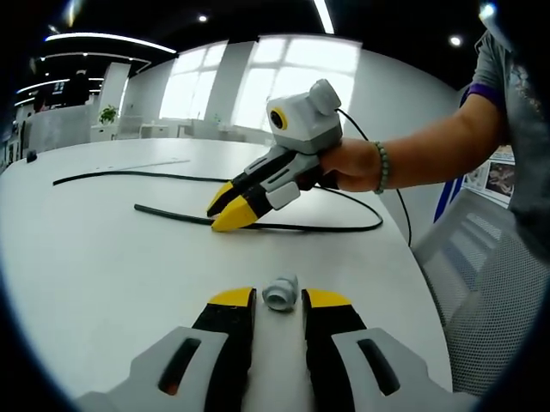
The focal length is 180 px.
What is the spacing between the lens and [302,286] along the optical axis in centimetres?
15.0

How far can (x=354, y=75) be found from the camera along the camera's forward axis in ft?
6.26

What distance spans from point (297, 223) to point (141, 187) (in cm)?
26.4

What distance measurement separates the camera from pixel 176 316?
8.9 centimetres

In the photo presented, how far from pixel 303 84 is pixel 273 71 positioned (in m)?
0.62

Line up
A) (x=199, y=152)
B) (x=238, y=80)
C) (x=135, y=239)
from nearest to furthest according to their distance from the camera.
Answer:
(x=135, y=239) → (x=199, y=152) → (x=238, y=80)

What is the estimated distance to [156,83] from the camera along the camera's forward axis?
137.67 inches

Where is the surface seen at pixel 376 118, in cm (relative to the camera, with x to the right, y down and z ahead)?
(131.4, -119.4, 194.6)

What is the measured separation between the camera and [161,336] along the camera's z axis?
2.75 inches

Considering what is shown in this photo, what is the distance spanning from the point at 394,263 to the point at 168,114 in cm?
514.4

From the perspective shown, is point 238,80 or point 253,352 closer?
point 253,352

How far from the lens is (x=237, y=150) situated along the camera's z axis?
3.066 ft

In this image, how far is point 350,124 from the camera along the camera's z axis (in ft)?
6.99

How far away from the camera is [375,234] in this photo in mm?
303

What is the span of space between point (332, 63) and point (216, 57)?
2.50 metres

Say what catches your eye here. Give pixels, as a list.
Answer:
- cable gland [281,294]
- small green potted plant [107,114]

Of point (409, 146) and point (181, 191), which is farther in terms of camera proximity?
point (181, 191)

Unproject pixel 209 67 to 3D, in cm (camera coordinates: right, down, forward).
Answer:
(-148.4, -304.3, 285.8)
